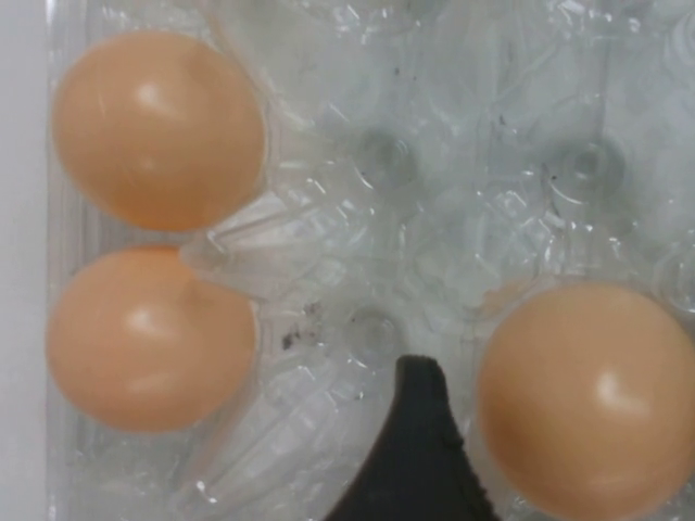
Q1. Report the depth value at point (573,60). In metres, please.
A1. Its depth is about 0.168 metres.

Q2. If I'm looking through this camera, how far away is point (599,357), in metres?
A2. The depth is 0.124 metres.

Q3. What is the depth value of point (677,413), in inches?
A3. About 4.9 inches.

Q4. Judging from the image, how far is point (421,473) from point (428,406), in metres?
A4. That's roughly 0.019 metres.

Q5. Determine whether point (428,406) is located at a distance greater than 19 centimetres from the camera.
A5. no

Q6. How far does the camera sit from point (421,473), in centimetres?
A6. Depth: 7.4 centimetres.

